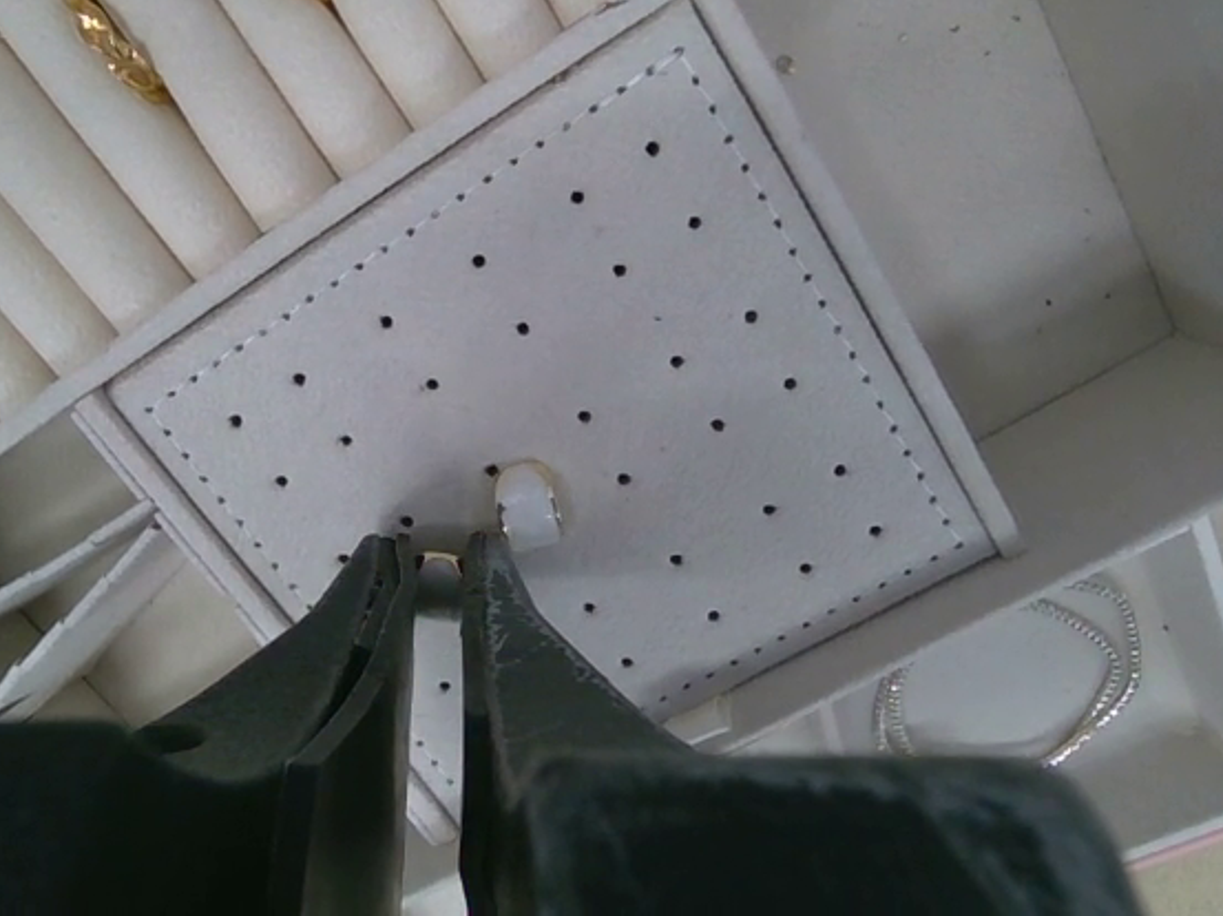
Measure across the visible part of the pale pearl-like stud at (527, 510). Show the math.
Physical size ≈ 1.4 cm
Endpoints: (517, 463), (536, 547)
Size in pixels = √((536 − 517)² + (547 − 463)²) = 86 px
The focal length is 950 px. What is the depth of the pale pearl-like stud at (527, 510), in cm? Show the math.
Distance from the camera = focal length × physical size ÷ size in pixels = 950 × 1.4 ÷ 86 = 15.5 cm
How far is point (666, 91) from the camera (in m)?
0.13
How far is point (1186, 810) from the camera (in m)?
0.23
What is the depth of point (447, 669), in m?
0.16
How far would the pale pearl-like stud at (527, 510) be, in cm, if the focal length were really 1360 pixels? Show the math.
Distance from the camera = focal length × physical size ÷ size in pixels = 1360 × 1.4 ÷ 86 = 22.1 cm
